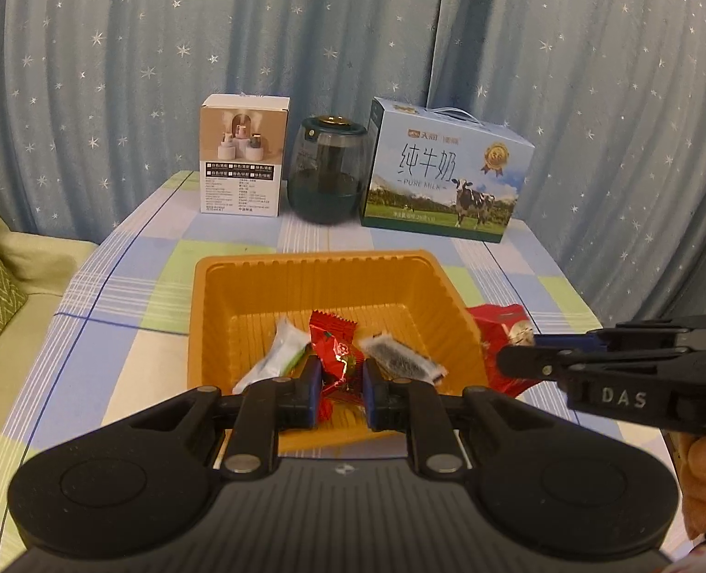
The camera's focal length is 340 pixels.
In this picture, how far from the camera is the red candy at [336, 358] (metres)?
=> About 0.152 metres
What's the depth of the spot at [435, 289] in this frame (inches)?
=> About 15.2 inches
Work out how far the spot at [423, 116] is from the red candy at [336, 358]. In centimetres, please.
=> About 44.2 centimetres
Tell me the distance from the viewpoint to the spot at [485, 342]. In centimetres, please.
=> About 20.4 centimetres
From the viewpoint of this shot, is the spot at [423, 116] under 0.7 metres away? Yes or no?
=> Yes
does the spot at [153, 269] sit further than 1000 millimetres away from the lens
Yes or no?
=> No
